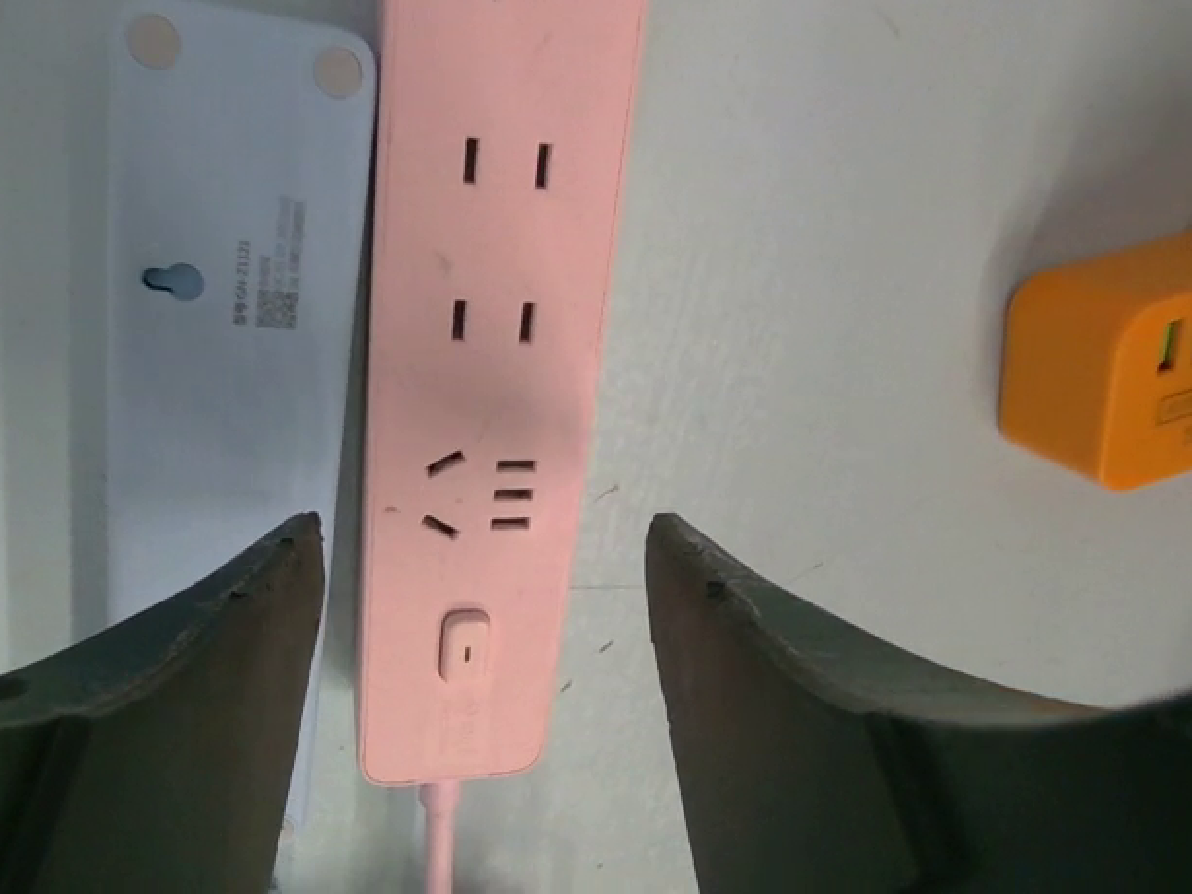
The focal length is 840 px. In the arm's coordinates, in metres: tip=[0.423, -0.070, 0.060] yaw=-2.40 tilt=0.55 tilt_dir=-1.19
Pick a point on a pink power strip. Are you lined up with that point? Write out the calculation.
Pink power strip: at (512, 34)
Going straight down, the gripper lands at: (466, 496)
Gap right in the image: about 0.008 m
Gap up in the image: about 0.083 m
Image right, in the arm's axes = (cos(yaw), sin(yaw)) = (cos(-2.40), sin(-2.40)) = (-0.737, -0.675)
Image up, in the arm's axes = (-sin(yaw), cos(yaw)) = (0.675, -0.737)
Move = gap right * image right + gap up * image up = 0.008 * (-0.737, -0.675) + 0.083 * (0.675, -0.737) = (0.050, -0.067) m
Target = tip + move = (0.423, -0.070) + (0.050, -0.067) = (0.473, -0.137) m
Length of the move = sqrt(0.050^2 + (-0.067)^2) = 0.084 m
Lined up (within 0.02 m)? 0.084 >= 0.02, so no
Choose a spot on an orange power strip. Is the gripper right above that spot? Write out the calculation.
Orange power strip: at (1154, 329)
Going straight down, the gripper lands at: (466, 496)
Gap right in the image: about 0.155 m
Gap up in the image: about 0.026 m
Image right, in the arm's axes = (cos(yaw), sin(yaw)) = (cos(-2.40), sin(-2.40)) = (-0.737, -0.675)
Image up, in the arm's axes = (-sin(yaw), cos(yaw)) = (0.675, -0.737)
Move = gap right * image right + gap up * image up = 0.155 * (-0.737, -0.675) + 0.026 * (0.675, -0.737) = (-0.097, -0.124) m
Target = tip + move = (0.423, -0.070) + (-0.097, -0.124) = (0.326, -0.194) m
Length of the move = sqrt((-0.097)^2 + (-0.124)^2) = 0.157 m
Lined up (within 0.02 m)? 0.157 >= 0.02, so no
